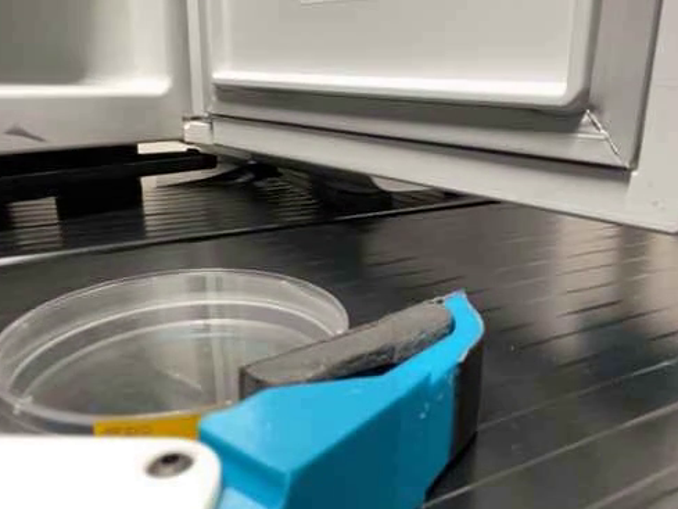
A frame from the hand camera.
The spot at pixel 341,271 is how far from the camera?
29.3 centimetres
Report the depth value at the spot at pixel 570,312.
24.2 centimetres
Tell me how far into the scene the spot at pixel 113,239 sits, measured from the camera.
34.7 centimetres
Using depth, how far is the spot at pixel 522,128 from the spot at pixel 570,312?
7.5 centimetres
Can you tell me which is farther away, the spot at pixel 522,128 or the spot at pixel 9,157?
The spot at pixel 9,157
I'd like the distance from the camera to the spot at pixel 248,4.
37.5 centimetres
